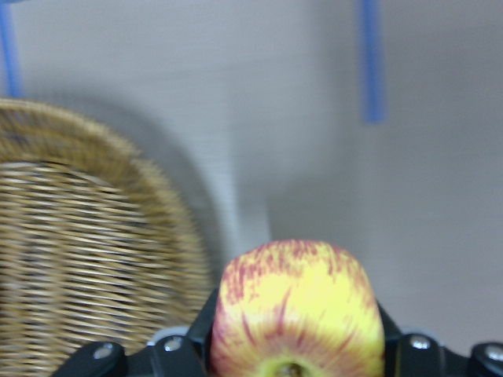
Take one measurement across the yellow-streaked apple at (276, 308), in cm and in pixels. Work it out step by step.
Real size ≈ 5.2 cm
Edge pixels: (216, 308), (377, 308)
Apparent size = 377 − 216 = 161 px
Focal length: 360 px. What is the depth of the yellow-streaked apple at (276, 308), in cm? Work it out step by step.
Depth = focal length × real size ÷ apparent size = 360 × 5.2 ÷ 161 = 11.6 cm
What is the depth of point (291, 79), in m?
0.236
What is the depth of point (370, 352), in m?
0.107
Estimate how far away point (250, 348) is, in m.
0.109
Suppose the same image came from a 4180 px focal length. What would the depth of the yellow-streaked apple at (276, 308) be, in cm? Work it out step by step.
Depth = focal length × real size ÷ apparent size = 4180 × 5.2 ÷ 161 = 135.0 cm
